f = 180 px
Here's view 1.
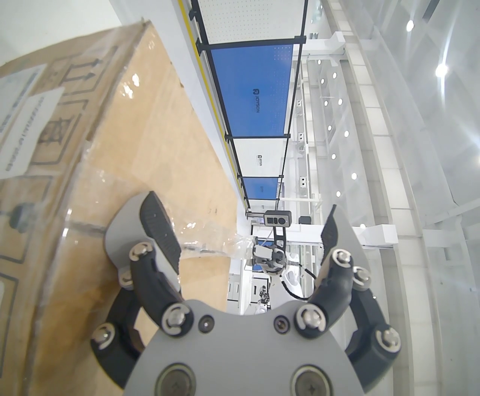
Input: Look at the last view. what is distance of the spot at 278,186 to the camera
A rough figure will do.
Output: 492cm
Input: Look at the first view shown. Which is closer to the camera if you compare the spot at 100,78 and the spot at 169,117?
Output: the spot at 100,78
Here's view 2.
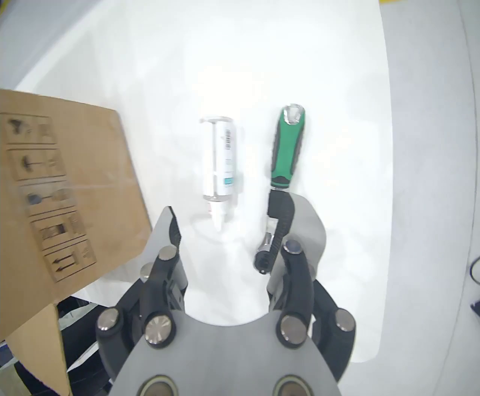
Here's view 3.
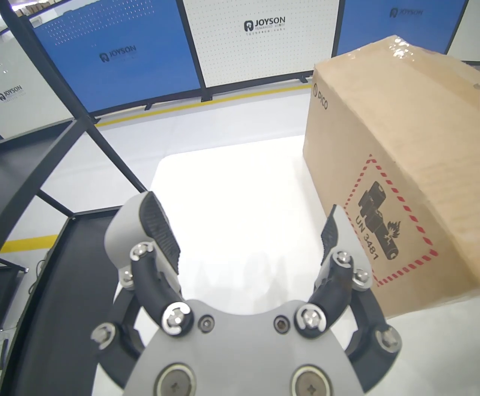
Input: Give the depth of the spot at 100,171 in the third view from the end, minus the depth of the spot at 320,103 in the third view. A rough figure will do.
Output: -18cm
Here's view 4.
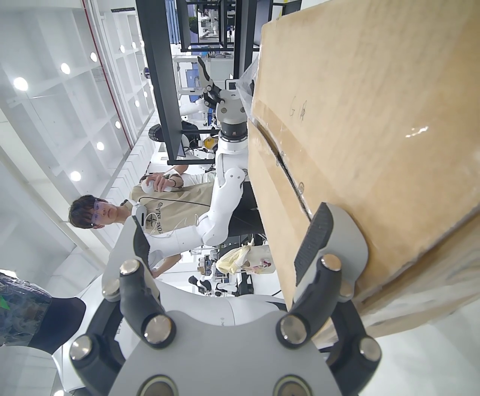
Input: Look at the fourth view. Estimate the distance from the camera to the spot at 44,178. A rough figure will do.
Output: 276cm
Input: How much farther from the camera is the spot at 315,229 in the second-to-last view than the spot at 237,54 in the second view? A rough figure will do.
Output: 7cm
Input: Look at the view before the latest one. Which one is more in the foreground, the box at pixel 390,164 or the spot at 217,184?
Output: the box at pixel 390,164
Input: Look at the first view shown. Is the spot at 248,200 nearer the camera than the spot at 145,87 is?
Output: nope
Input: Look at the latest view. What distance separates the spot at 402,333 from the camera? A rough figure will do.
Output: 22cm
